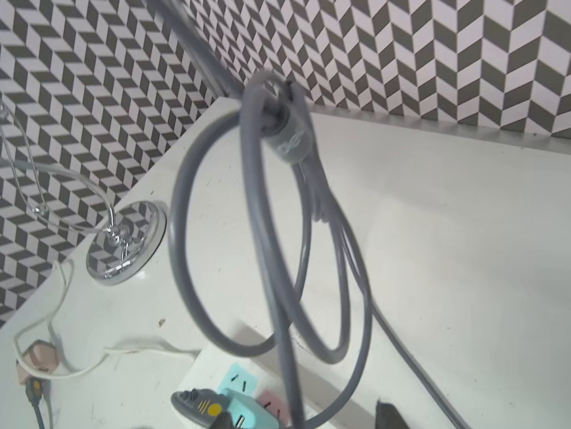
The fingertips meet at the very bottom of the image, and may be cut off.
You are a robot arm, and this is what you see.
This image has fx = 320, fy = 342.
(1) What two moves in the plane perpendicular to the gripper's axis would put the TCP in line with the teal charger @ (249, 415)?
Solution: left: 1.1 inches and down: 5.2 inches
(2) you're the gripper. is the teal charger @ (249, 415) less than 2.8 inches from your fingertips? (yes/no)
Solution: no
